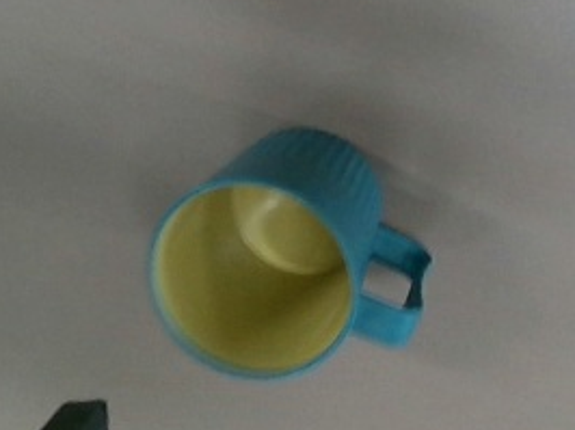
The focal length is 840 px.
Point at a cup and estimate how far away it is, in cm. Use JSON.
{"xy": [264, 253], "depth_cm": 41.3}
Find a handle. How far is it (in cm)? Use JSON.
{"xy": [390, 325], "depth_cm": 37.1}
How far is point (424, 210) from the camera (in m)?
0.409
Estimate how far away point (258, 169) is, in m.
0.340
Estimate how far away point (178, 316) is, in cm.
33.7
